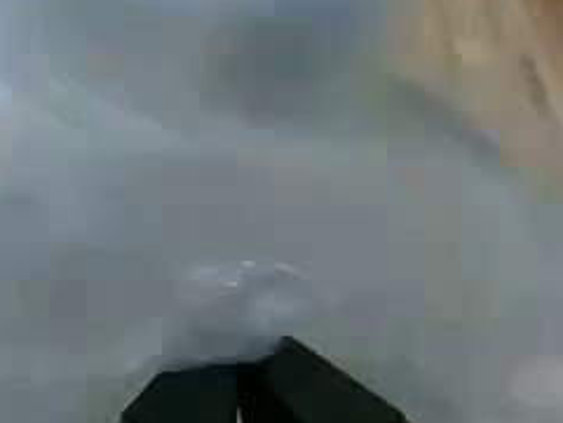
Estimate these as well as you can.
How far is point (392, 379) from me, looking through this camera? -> approximately 27.1 cm
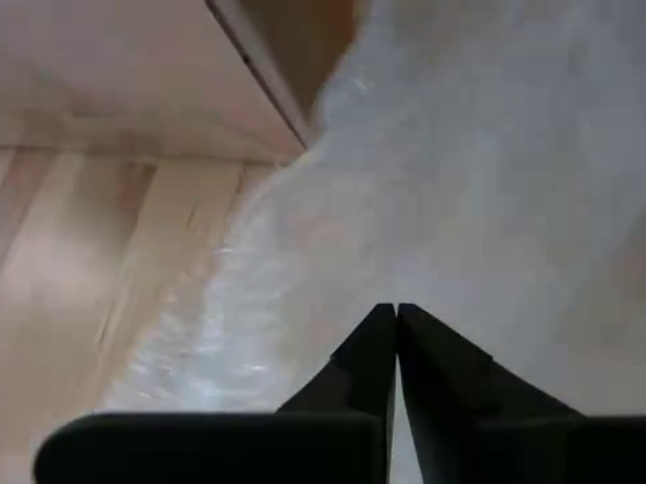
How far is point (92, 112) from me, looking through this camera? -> approximately 19.3 cm
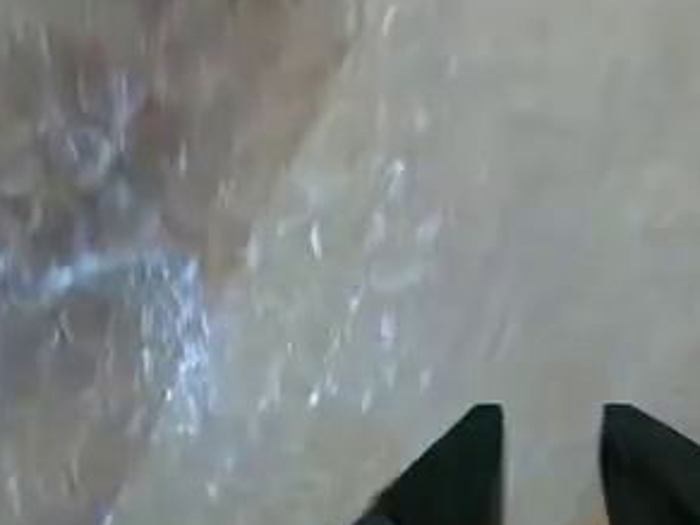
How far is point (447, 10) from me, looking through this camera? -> approximately 13.8 cm
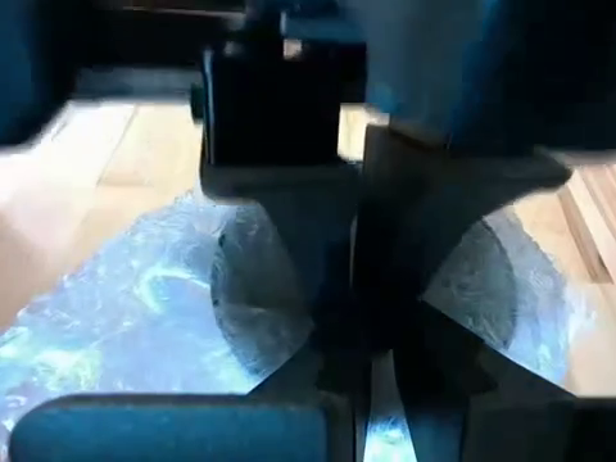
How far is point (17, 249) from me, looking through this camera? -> approximately 23.3 cm
